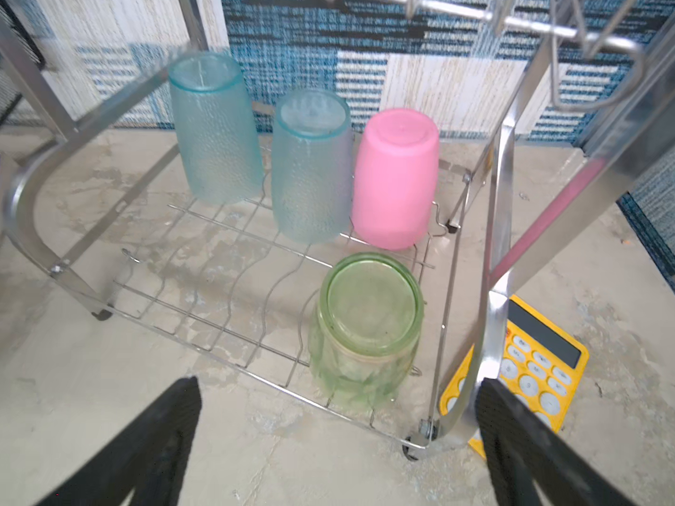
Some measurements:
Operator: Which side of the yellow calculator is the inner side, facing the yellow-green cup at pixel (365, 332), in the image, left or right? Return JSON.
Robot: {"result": "left"}
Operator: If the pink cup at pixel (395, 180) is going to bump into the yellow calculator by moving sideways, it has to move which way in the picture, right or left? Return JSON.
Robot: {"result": "right"}
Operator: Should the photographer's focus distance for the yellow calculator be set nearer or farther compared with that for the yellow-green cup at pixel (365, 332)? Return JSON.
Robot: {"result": "farther"}
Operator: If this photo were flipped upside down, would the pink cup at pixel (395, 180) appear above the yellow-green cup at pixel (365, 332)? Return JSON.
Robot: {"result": "no"}
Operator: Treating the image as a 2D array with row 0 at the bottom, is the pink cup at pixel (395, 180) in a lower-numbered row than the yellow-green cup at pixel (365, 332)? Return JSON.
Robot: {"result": "no"}
